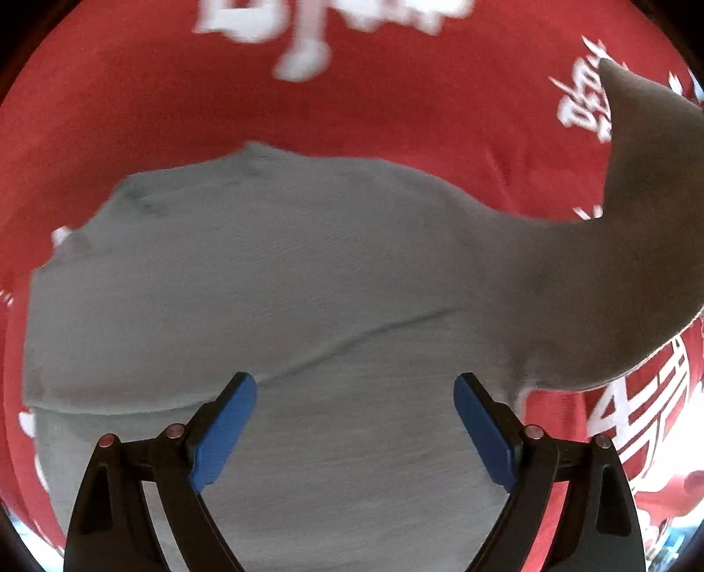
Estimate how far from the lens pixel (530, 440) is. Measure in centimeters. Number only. 6.0
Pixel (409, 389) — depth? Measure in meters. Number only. 0.163
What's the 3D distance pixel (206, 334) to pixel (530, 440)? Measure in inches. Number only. 7.1
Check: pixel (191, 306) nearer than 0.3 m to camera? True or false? true
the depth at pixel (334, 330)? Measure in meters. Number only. 0.172
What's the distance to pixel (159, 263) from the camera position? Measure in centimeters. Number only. 17.7
